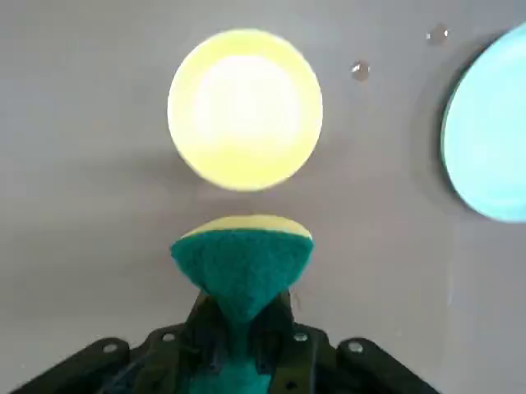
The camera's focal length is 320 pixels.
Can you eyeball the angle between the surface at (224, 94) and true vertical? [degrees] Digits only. 88
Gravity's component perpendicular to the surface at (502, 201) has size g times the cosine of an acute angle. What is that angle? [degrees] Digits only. 22
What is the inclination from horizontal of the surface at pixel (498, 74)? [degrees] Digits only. 4
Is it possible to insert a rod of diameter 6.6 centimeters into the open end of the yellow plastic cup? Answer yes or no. Yes.
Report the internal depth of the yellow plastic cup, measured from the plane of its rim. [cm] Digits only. 4.0
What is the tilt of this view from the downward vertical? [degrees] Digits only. 16
